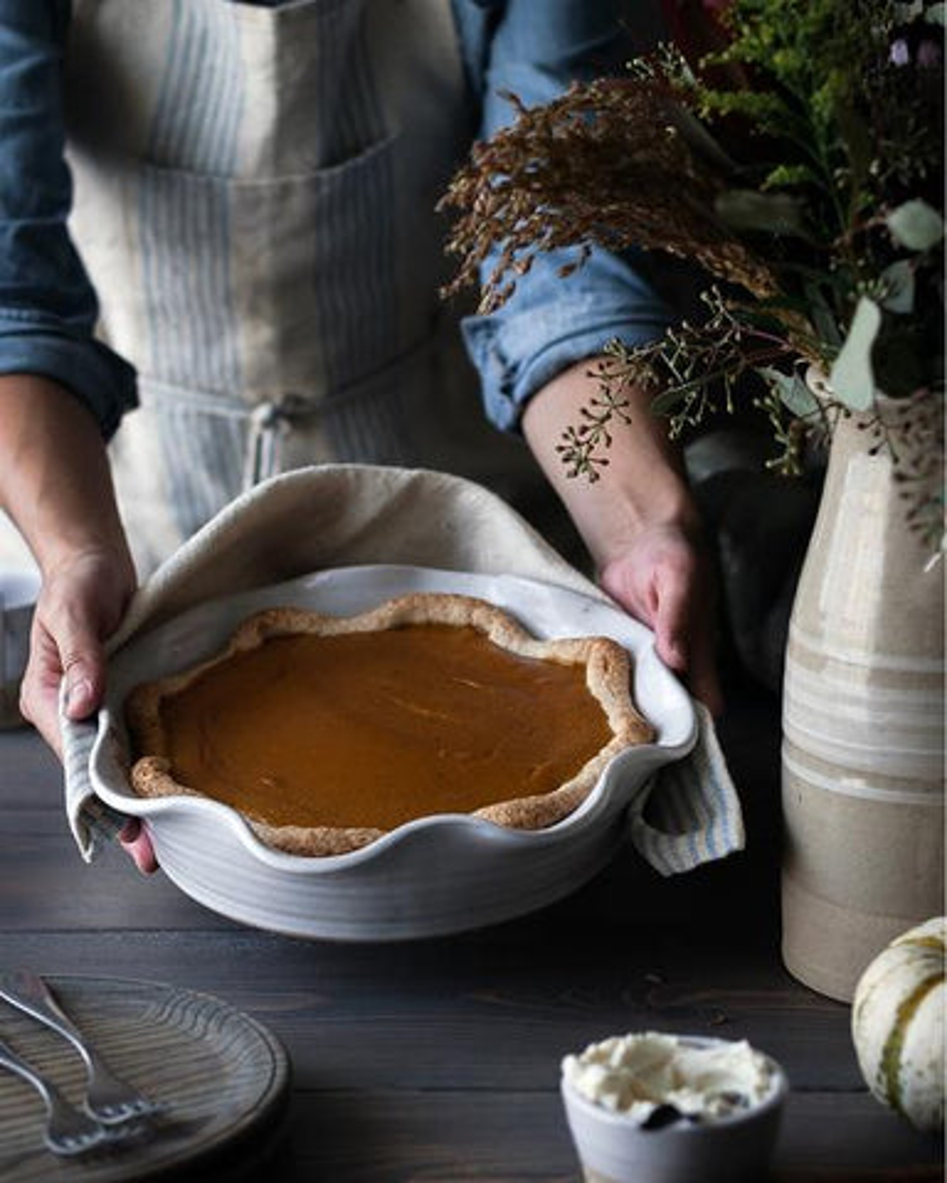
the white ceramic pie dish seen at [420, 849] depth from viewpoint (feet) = 4.4
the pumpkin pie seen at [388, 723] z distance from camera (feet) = 4.8
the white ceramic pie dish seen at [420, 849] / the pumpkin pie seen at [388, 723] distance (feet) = 0.5
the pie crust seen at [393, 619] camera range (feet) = 5.2
